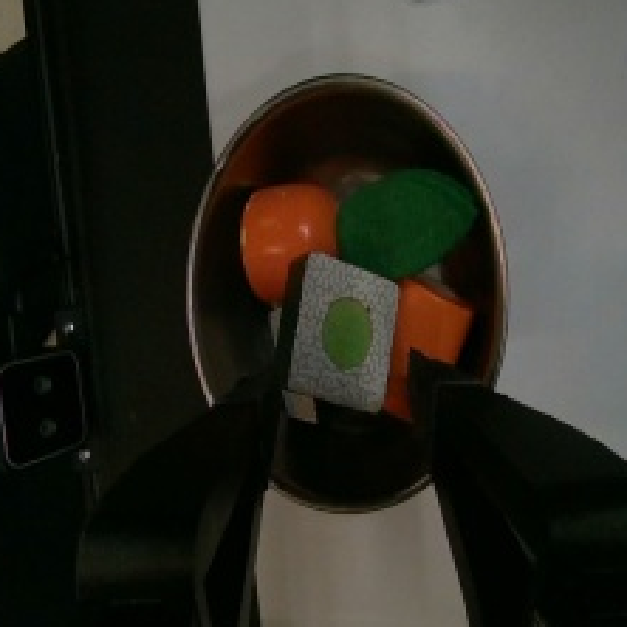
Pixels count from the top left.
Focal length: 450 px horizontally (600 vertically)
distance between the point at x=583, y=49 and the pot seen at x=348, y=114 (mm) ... 105
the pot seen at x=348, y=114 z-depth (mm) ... 175
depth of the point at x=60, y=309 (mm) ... 281
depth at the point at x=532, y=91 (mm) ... 194
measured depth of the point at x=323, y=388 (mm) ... 159
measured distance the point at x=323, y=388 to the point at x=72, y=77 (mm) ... 229
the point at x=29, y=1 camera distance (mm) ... 282
